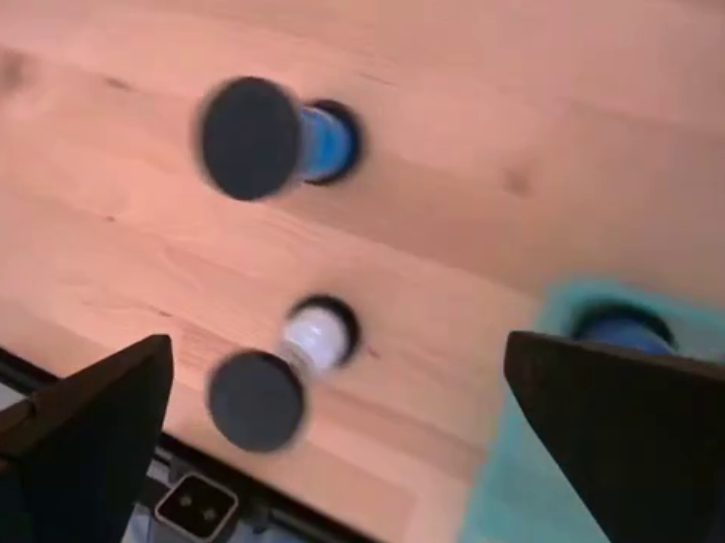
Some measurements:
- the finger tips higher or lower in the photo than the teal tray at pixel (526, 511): higher
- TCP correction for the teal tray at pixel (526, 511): right by 4.7 in, down by 6.8 in
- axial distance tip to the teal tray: 4.8 in
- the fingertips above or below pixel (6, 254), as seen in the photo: below
